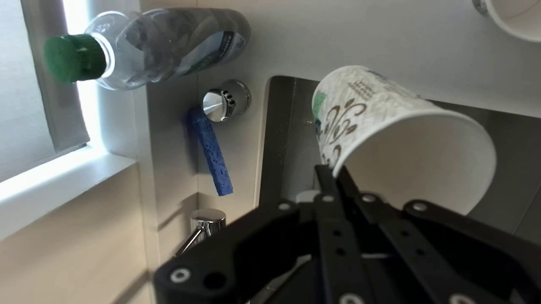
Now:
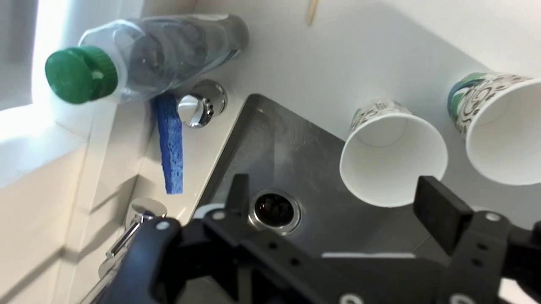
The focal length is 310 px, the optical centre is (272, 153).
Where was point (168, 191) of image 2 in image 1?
[219, 193]
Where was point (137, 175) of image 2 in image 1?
[197, 193]
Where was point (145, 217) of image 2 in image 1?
[207, 222]
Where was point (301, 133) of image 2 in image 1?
hidden
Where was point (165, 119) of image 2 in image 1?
[195, 121]
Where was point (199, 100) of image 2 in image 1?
[220, 95]
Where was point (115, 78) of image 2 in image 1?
[100, 55]
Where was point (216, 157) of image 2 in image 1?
[257, 153]
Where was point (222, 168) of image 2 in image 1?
[280, 175]
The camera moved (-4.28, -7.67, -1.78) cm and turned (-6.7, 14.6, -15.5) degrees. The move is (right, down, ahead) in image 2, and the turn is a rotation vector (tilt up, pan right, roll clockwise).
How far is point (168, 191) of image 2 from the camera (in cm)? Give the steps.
Same point in image 1: (219, 193)
Lens distortion: small
With the camera's turn undone = (219, 193) rotated by (6.7, -14.6, 15.5) degrees = (129, 131)
Disparity in y = 131 − 191 = -60 px
Pixels from centre = 131 − 153 = -22 px
Depth = (focal length × move down − pixels from centre × move ahead) / disparity = (310 × (-7.67) − (-22) × (-1.78)) / (-60) = (-2377.7 − 39.16) / (-60) = -2416.86 / (-60) = 40.3 cm
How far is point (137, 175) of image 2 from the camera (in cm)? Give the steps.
Same point in image 1: (197, 193)
Lens distortion: small
With the camera's turn undone = (197, 193) rotated by (6.7, -14.6, 15.5) degrees = (103, 124)
Disparity in y = 124 − 175 = -51 px
Pixels from centre = 124 − 153 = -29 px
Depth = (focal length × move down − pixels from centre × move ahead) / disparity = (310 × (-7.67) − (-29) × (-1.78)) / (-51) = (-2377.7 − 51.62) / (-51) = -2429.32 / (-51) = 47.6 cm
